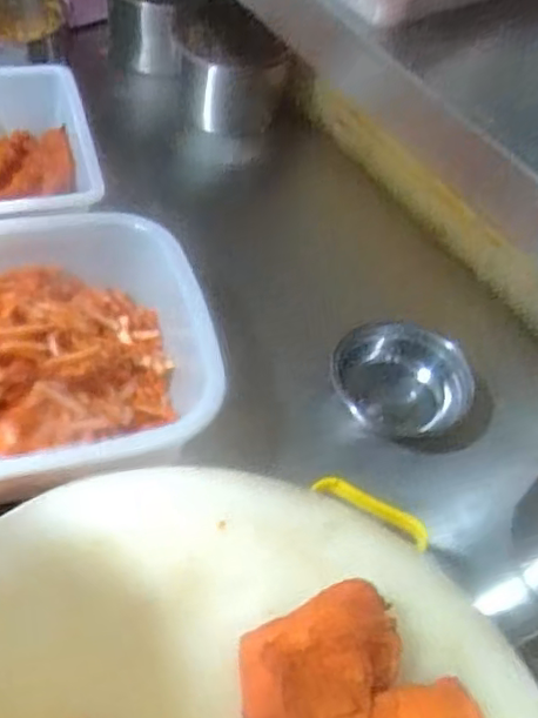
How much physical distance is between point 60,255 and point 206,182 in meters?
0.295

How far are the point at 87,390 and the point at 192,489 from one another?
15.1 centimetres

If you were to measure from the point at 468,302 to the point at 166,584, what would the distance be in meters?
0.780

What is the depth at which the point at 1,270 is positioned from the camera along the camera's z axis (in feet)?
2.149

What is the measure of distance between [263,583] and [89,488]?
0.436 feet

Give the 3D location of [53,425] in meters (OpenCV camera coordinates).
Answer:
(-0.179, 0.057, 0.541)

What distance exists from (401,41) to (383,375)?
1.042ft

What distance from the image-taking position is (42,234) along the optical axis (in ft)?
2.100

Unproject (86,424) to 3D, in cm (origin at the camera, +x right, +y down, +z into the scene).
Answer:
(-15.4, 5.7, 55.3)

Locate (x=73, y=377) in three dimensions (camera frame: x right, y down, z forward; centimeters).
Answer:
(-16.1, 1.7, 54.4)

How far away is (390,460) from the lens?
71.0 cm

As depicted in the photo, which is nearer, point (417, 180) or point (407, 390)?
point (407, 390)

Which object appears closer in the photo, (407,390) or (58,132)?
(407,390)

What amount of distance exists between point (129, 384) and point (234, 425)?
0.468ft

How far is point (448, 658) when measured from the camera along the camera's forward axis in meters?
0.424

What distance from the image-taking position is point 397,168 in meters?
0.893

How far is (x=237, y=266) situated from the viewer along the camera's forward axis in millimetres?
1118

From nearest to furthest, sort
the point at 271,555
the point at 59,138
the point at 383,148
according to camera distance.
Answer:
the point at 271,555
the point at 59,138
the point at 383,148

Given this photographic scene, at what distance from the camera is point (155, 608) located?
40.9cm

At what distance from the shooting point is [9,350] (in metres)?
0.529

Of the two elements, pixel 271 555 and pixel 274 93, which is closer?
pixel 271 555

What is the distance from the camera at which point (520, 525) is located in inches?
24.40

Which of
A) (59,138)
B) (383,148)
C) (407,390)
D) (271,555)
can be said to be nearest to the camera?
(271,555)
